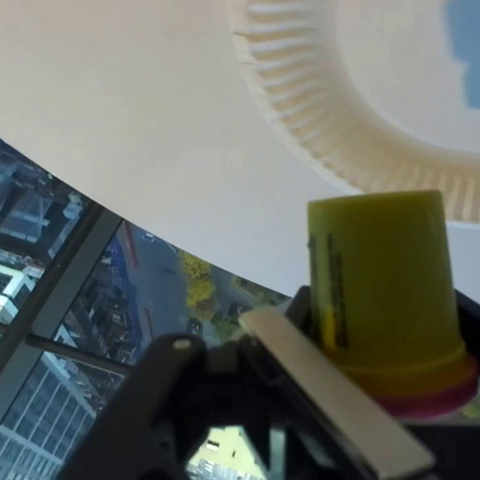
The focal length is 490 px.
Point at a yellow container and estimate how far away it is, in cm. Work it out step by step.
Position in the image: (384, 304)
Edges: (313, 320), (453, 291)
Apparent size = √((453 - 313)² + (320 - 291)²) = 143 px
Actual size ≈ 3.7 cm
Distance = focal length · actual size / apparent size = 490 · 3.7 / 143 = 12.7 cm
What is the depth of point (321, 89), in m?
0.236
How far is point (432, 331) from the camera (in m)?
0.121
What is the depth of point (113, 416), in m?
0.089
